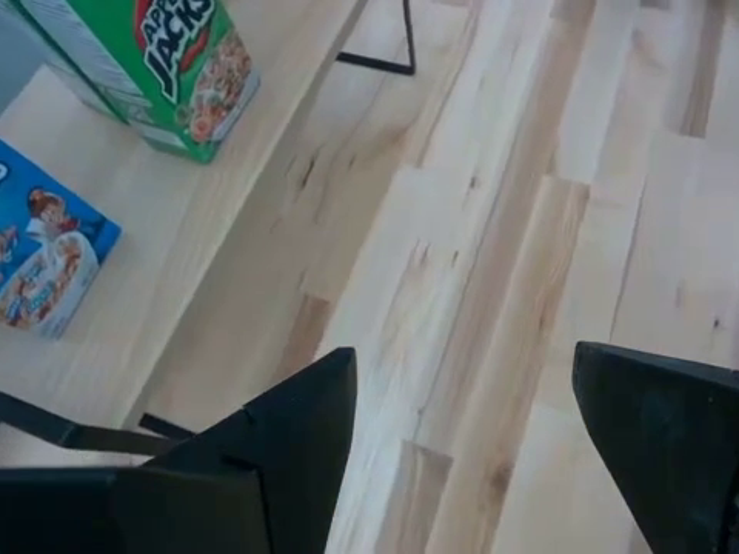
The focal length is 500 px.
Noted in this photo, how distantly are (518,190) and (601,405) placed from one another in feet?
1.257

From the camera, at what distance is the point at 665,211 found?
1.357ft

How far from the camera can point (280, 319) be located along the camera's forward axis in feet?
1.417

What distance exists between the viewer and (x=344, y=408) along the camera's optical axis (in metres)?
0.093

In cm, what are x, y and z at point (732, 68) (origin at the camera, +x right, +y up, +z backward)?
(35.9, 20.8, -45.9)

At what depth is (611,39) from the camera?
1.628 feet

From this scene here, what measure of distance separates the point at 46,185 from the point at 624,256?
1.314ft

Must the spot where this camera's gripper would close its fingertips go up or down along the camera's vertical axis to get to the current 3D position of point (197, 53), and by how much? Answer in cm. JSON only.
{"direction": "up", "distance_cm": 13.9}

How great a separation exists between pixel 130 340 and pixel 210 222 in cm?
7.7

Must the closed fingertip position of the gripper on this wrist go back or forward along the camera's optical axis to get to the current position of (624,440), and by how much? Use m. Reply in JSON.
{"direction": "back", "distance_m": 0.028}

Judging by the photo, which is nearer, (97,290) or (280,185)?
(97,290)

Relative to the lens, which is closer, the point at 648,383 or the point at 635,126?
the point at 648,383

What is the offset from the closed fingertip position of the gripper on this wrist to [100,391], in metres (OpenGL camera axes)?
(-0.157, -0.039, -0.159)

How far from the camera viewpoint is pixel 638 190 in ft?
1.397

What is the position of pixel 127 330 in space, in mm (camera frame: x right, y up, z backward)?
(-129, -29, -279)

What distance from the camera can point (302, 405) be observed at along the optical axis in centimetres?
7.7

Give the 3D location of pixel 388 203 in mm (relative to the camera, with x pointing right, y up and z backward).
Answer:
(19, 67, -460)

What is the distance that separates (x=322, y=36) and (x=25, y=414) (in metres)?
0.279

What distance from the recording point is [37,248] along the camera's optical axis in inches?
10.00

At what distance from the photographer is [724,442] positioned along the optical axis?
56 millimetres

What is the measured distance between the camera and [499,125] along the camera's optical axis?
1.559 ft

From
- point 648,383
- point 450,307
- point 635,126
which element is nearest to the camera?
point 648,383

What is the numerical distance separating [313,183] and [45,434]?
1.022ft

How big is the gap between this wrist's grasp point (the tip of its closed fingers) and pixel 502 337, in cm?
30.2

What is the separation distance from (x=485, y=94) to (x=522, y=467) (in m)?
0.351

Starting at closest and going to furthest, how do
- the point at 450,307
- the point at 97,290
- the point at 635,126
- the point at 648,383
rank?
1. the point at 648,383
2. the point at 97,290
3. the point at 450,307
4. the point at 635,126

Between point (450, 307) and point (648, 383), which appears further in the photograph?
point (450, 307)
